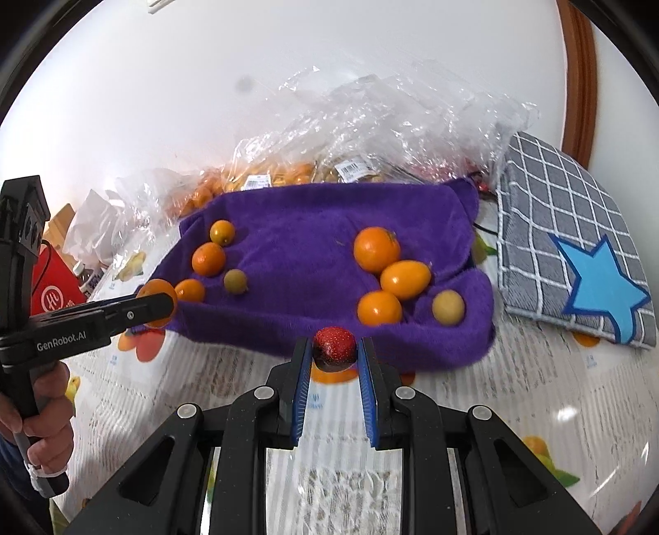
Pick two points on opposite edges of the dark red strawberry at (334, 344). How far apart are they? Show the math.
Physical span ≈ 2.2 cm
Opposite edges: (334, 326), (334, 371)
Span in the image = 371 - 326 = 45 px
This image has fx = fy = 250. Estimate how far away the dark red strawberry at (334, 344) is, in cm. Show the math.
Depth = focal length · physical span / span in the image = 250 · 2.2 / 45 = 12.2 cm
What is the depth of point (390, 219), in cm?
28.9
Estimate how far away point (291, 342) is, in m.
0.181
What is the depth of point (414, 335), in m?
0.151
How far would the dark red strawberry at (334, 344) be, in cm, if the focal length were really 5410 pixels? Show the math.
Depth = focal length · physical span / span in the image = 5410 · 2.2 / 45 = 264.5 cm
